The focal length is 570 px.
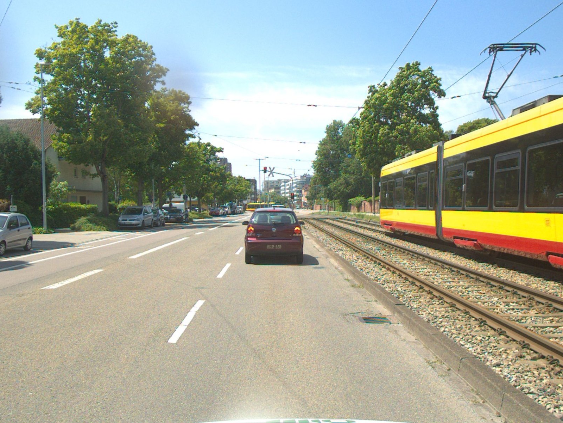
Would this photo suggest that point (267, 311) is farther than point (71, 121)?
No

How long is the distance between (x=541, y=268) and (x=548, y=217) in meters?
1.88

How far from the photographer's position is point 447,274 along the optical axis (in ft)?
43.3

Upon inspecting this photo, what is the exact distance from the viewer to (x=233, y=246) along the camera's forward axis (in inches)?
857

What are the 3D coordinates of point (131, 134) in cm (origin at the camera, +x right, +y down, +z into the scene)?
(-1182, -580, 4479)

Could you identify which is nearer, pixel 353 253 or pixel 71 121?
pixel 353 253

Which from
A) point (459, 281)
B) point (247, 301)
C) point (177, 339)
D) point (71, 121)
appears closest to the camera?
point (177, 339)

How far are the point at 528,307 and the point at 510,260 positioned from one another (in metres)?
5.97

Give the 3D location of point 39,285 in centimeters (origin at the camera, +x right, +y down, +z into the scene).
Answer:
(-482, 140, 1131)

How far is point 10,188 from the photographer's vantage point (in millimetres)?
36108

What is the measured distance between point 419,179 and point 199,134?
1535 inches

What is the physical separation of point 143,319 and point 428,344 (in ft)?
12.5

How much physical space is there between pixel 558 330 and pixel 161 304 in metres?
5.79

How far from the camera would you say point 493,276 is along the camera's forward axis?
1141cm

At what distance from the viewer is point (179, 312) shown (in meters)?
8.39

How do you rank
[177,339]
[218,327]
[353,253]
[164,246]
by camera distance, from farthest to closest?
[164,246] → [353,253] → [218,327] → [177,339]

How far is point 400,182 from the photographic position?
82.4 ft

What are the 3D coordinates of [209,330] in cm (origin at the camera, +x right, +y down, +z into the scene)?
(-91, 143, 718)

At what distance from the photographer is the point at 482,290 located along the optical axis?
10.5 metres

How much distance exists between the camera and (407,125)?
6191 cm

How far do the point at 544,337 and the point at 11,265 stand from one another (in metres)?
15.4

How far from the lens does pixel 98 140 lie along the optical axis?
138 ft

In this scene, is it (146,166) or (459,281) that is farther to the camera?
(146,166)
